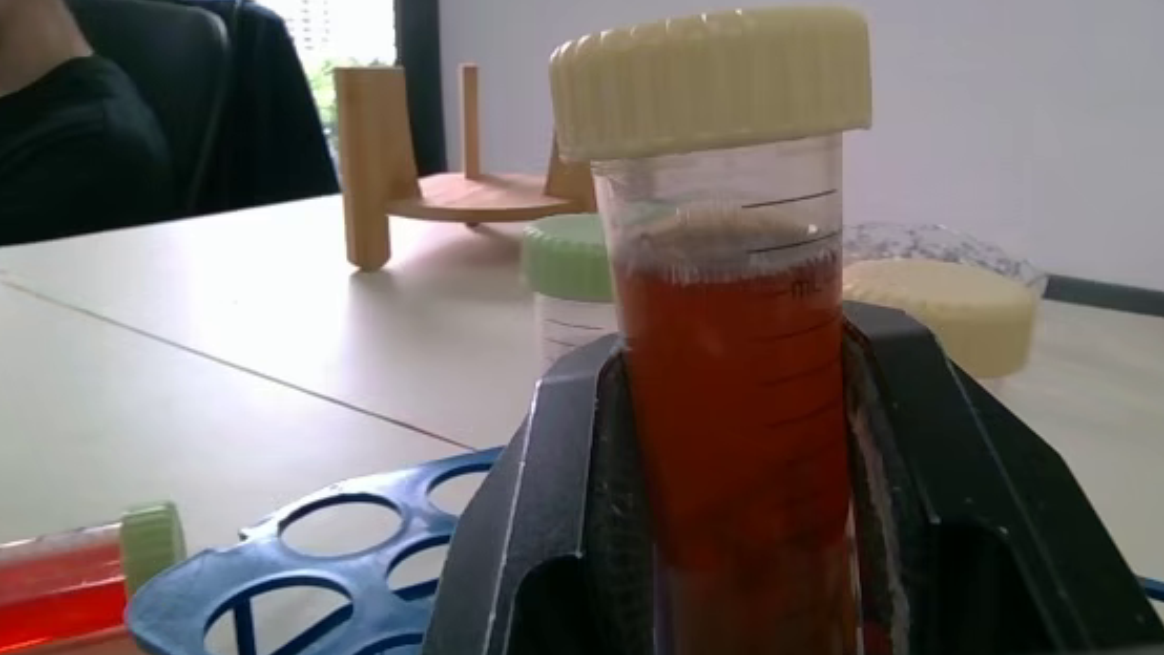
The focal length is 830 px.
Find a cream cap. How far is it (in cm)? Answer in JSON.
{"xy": [732, 78], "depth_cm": 7.2}
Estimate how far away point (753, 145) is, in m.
0.074
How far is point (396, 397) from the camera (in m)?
0.365
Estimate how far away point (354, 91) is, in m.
0.548
